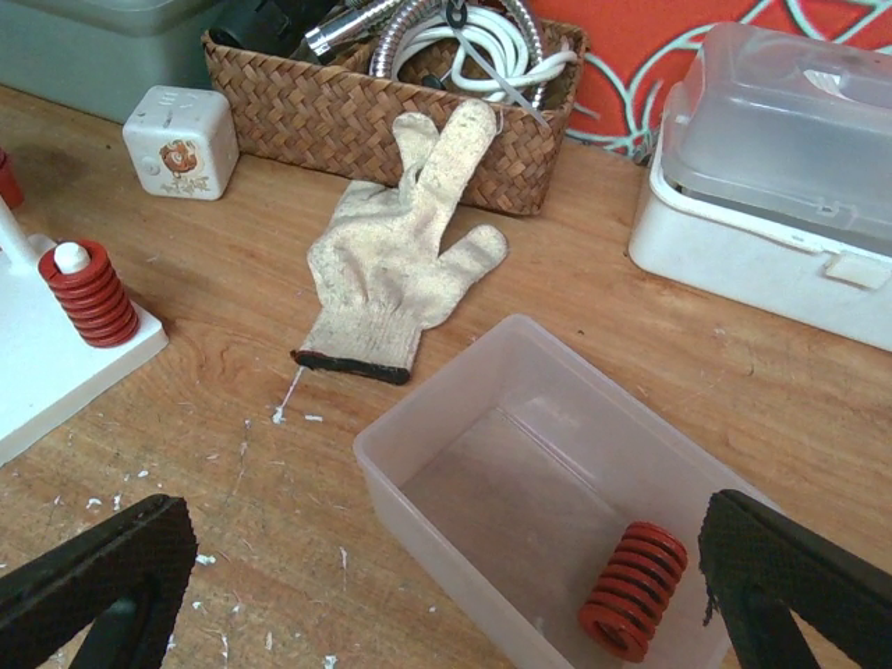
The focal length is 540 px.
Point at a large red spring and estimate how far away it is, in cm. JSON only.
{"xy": [620, 613], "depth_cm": 22.4}
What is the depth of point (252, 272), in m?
0.358
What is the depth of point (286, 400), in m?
0.301
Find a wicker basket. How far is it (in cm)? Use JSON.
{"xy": [304, 114], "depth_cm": 38.7}
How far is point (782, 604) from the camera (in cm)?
7.4
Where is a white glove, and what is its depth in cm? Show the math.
Pixel: (388, 286)
Edge pixels: (321, 369), (495, 125)
Size in pixels = sqrt((495 - 321)^2 + (369 - 125)^2) = 300 px
Actual size ≈ 18.8 cm
Distance from the camera = focal length * actual size / size in pixels = 540 * 18.8 / 300 = 33.8 cm
